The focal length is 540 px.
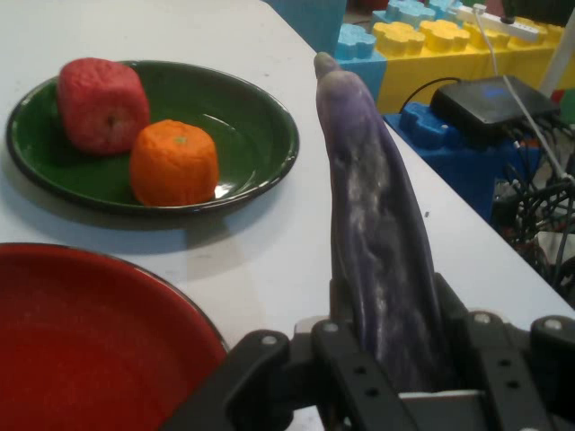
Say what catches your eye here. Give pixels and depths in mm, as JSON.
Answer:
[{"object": "eggplant", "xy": [373, 233], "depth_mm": 178}, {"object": "red plate", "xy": [80, 341], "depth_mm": 298}]

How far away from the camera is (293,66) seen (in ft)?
2.096

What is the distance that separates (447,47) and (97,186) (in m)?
1.188

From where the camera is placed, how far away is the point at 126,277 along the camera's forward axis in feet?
0.996

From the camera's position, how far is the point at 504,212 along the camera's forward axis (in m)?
0.763

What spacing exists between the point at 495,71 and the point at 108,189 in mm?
1327

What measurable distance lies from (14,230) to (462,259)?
31.8 cm

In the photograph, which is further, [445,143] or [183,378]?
[445,143]

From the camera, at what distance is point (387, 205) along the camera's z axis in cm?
18.2

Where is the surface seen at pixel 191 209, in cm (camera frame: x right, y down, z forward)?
(-6.5, -0.4, 36.4)

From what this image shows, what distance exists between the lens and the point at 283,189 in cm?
44.8

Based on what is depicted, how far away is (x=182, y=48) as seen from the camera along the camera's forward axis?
63.1 centimetres

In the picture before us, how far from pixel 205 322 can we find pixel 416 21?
4.566 feet

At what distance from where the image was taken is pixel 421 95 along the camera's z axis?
142.0cm

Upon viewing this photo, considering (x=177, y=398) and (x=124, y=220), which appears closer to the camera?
(x=177, y=398)

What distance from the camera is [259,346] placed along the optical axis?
13.6 centimetres

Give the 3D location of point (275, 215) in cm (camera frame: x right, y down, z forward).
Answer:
(-1.0, 0.0, 42.0)

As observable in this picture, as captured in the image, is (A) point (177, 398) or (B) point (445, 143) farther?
(B) point (445, 143)
